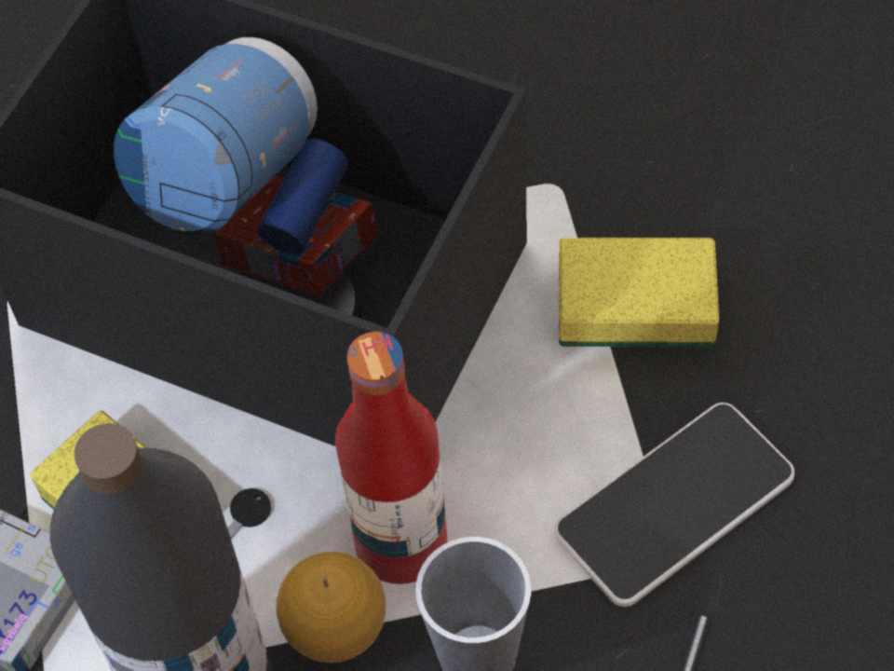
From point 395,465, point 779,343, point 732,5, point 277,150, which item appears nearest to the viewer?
point 395,465

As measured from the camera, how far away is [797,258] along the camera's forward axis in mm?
1307

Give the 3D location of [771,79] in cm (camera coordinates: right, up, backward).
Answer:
(24.1, 19.0, -139.2)

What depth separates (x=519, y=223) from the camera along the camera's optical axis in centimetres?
128.1

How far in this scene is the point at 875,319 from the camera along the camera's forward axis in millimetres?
1278

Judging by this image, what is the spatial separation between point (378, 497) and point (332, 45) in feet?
1.030

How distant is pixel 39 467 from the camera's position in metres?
1.203

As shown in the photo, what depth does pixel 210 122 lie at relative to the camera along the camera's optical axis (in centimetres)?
114.1

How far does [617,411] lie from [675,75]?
292 mm

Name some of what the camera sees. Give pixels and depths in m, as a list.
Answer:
- bottle (389, 464): 1.062 m
- cylinder (303, 197): 1.214 m

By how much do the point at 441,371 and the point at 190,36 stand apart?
292 mm

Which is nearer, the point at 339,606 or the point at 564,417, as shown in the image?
the point at 339,606

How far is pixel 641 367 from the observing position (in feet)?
4.152

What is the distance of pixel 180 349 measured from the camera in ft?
4.005

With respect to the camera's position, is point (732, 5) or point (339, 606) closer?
point (339, 606)

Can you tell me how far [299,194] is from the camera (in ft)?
3.984

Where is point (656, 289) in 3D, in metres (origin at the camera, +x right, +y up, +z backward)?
(0.141, 0.031, -1.258)

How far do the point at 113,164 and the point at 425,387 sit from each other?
0.313 meters
